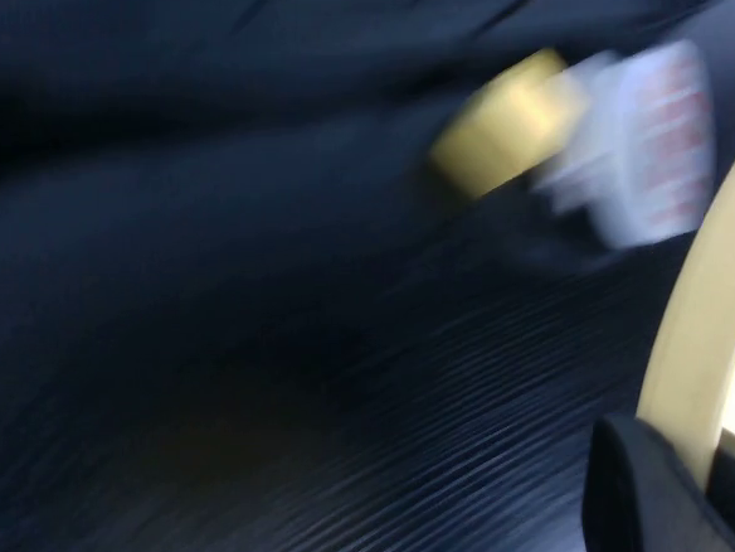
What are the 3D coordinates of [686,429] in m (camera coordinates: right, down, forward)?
(0.042, 0.020, 0.102)

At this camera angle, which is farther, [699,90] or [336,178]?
[699,90]

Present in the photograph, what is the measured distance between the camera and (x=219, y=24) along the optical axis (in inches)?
12.53

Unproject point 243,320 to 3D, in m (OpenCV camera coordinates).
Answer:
(-0.048, 0.017, 0.290)

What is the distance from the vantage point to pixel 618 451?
9.9 cm

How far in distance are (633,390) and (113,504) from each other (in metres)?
0.264

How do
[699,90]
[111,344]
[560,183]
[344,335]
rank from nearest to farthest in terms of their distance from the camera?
[111,344] → [344,335] → [560,183] → [699,90]

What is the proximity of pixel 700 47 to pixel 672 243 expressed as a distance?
0.173 m

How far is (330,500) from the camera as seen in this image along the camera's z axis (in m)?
0.286

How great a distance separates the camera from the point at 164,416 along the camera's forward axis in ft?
0.863

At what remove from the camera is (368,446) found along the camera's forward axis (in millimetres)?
302

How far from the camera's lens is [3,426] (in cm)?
23.6

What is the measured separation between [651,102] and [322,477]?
29.4 centimetres

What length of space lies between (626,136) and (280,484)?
0.264 meters

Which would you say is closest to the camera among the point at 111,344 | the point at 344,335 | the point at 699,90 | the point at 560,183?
the point at 111,344

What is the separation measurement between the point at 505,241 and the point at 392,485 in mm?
141

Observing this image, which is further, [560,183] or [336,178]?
[560,183]

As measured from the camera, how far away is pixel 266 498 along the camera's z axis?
27.3cm

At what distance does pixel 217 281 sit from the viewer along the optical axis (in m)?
0.290

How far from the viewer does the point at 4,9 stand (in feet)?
0.890

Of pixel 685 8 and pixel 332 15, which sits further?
pixel 685 8

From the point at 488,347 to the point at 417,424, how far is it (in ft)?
0.188

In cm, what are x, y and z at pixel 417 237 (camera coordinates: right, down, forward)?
(2.3, -1.8, 35.1)
